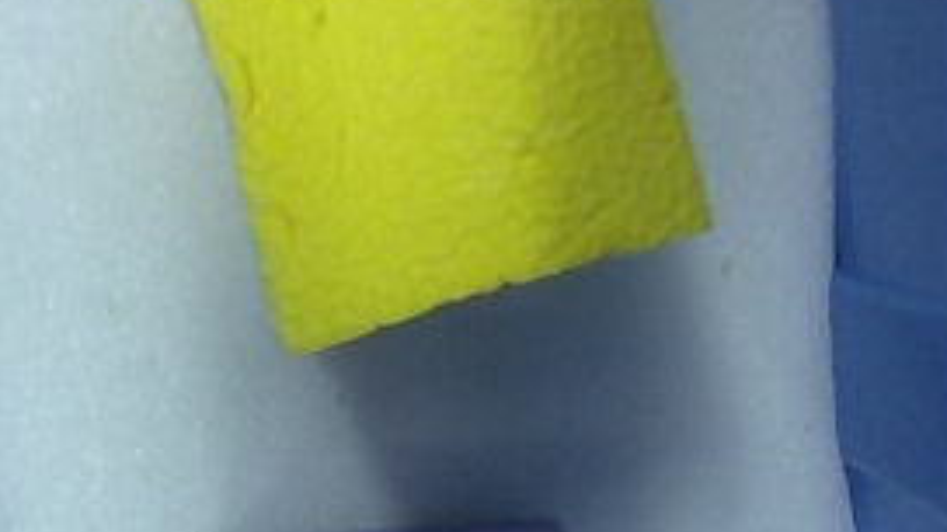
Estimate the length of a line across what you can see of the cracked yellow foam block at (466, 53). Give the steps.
True size ≈ 5.3 cm
Endpoints: (229, 124), (647, 0)
Apparent size = sqrt((647 - 229)^2 + (124 - 0)^2) = 436 px
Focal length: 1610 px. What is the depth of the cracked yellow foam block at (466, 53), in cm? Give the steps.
Depth = focal length * true size / apparent size = 1610 * 5.3 / 436 = 19.6 cm
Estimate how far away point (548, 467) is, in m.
0.273
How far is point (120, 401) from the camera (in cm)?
26.7
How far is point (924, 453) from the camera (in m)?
0.238
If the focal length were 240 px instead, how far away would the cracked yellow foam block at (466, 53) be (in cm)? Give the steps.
Depth = focal length * true size / apparent size = 240 * 5.3 / 436 = 2.9 cm
